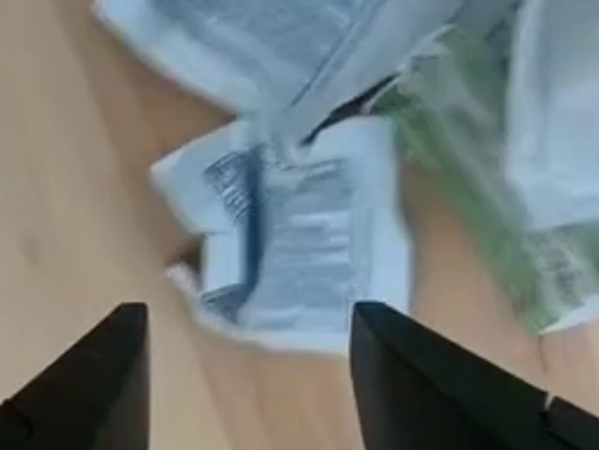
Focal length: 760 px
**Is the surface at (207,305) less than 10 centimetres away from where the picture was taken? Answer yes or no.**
no

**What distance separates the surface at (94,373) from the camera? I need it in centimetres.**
around 7.9 centimetres

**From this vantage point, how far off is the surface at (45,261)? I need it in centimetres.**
around 15.8 centimetres

